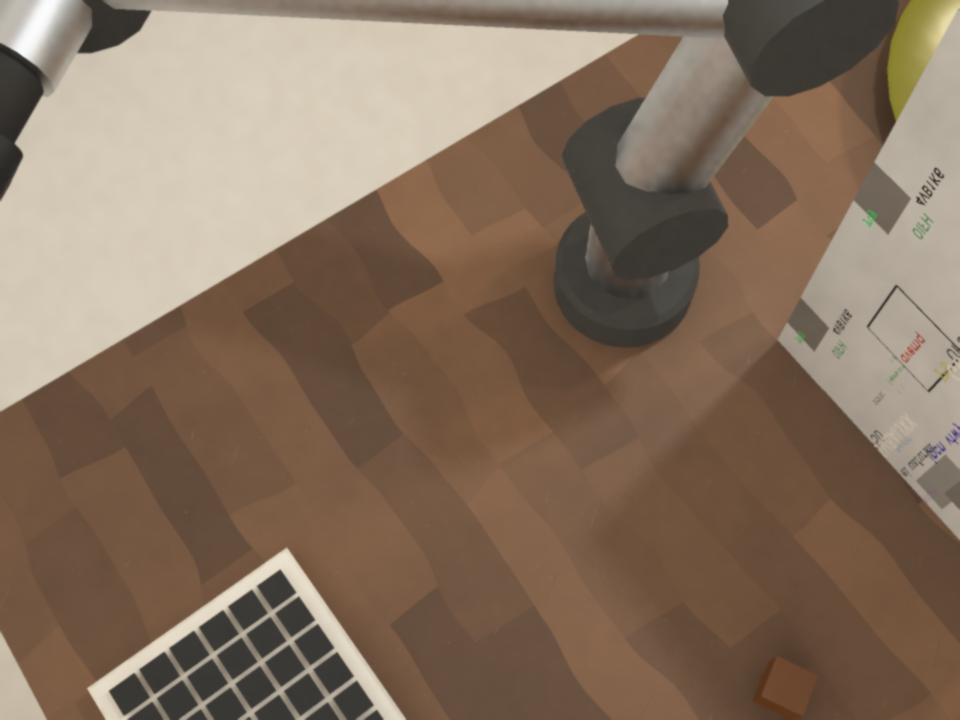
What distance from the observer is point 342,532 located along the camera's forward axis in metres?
0.69

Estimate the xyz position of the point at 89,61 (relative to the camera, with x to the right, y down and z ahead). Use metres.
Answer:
(-0.573, -0.438, 1.740)

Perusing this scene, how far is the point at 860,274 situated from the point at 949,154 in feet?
0.39

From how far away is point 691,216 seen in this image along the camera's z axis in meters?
0.60

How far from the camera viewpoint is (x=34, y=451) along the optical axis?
2.336ft

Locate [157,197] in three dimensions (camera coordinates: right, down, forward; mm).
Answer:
(-449, -226, 1649)

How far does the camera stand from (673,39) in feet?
2.70

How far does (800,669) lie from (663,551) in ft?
0.33

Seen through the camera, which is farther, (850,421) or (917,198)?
(850,421)

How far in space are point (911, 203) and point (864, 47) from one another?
0.08 meters

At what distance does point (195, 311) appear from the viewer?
29.39 inches

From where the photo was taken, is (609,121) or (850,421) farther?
(850,421)

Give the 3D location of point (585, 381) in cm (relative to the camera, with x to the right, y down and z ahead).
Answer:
(6.5, 1.3, 72.5)

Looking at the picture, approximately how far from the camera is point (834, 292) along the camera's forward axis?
25.29 inches

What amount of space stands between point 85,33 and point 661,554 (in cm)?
42.2

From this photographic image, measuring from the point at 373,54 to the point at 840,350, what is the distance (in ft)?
3.96

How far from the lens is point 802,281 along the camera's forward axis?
749mm

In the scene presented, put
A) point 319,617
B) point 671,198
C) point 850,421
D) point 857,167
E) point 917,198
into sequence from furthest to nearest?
point 857,167 → point 850,421 → point 319,617 → point 671,198 → point 917,198

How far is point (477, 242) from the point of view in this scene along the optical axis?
76.3 centimetres

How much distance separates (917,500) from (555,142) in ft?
1.06

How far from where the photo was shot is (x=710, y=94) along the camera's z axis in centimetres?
54.2

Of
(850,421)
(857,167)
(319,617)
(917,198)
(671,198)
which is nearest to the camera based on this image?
(917,198)
